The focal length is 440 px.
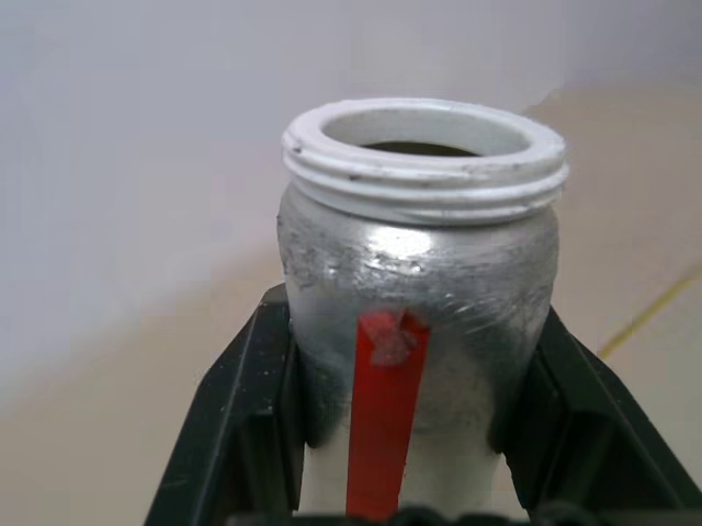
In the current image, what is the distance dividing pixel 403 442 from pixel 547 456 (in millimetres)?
22

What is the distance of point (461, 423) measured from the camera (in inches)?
2.53

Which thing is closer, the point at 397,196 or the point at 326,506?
the point at 397,196

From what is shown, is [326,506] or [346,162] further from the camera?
[326,506]

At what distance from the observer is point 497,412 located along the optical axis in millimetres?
66

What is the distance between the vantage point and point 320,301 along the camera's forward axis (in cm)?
6.0

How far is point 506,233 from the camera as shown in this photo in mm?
56

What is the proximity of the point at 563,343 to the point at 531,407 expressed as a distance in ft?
0.038

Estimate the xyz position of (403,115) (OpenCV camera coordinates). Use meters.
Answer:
(0.009, -0.025, 0.072)

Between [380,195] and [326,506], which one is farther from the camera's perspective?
[326,506]

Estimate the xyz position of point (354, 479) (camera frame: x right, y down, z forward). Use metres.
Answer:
(0.001, 0.035, 0.070)

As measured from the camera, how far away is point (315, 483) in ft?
0.255

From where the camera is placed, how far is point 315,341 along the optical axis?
64mm

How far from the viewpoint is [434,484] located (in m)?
0.070

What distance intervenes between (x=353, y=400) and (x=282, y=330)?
0.66 inches

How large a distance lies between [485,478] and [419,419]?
2.5cm

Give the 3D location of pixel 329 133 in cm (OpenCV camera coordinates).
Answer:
(-0.3, -2.1, 6.7)

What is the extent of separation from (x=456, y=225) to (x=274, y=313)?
3.5 cm

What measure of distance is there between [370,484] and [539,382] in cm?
3.1

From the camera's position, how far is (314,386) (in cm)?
6.8

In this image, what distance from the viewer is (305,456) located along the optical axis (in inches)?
3.02
